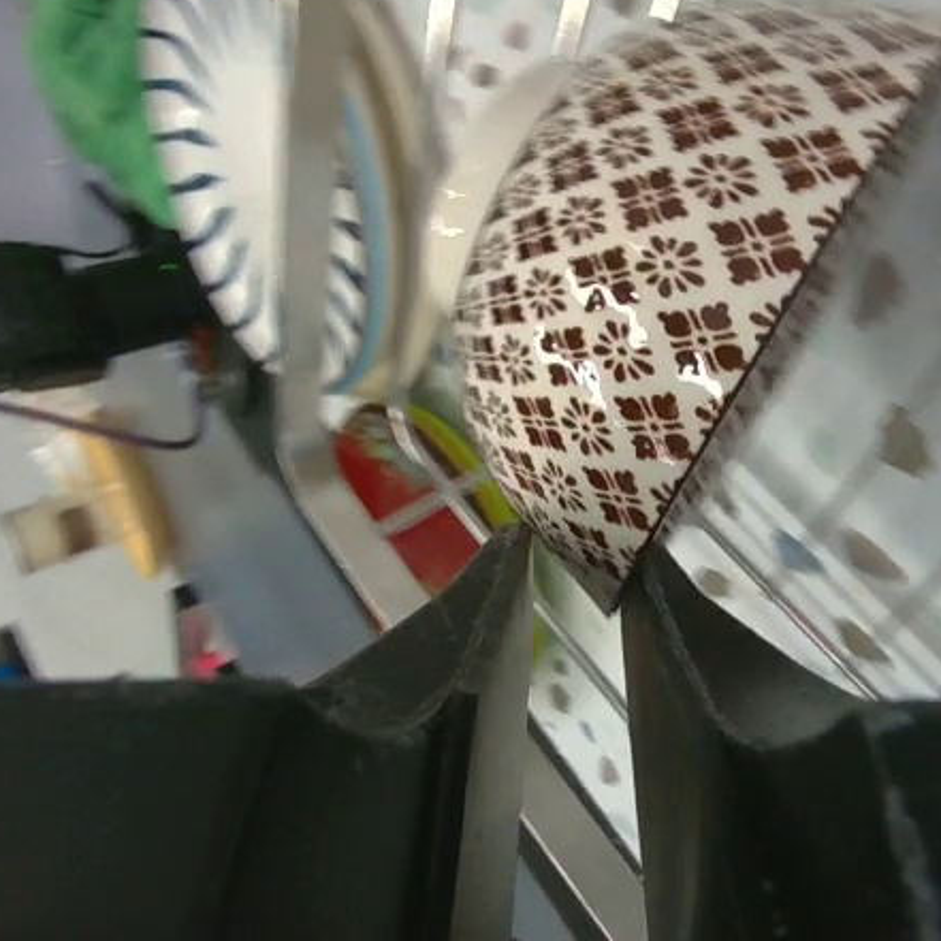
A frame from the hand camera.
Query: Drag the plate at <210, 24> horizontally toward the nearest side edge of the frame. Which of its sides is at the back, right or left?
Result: right
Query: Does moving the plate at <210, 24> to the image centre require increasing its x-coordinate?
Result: yes
